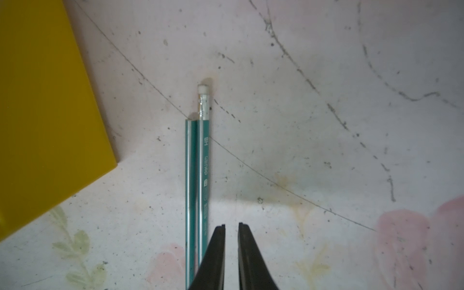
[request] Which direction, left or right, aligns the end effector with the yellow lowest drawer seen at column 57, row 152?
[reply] left
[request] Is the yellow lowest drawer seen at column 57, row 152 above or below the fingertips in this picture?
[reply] above
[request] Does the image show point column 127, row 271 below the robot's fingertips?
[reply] yes
